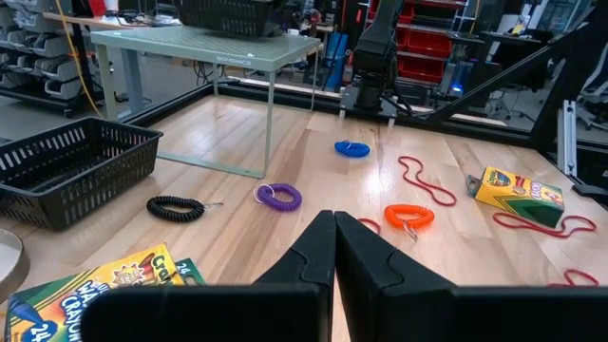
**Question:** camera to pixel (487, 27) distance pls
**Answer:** About 3.49m.

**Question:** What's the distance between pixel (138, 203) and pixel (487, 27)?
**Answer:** That's roughly 4.24m.

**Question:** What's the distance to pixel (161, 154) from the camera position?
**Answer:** Approximately 0.44m.

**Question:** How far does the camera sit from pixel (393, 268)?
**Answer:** 0.07m or so.

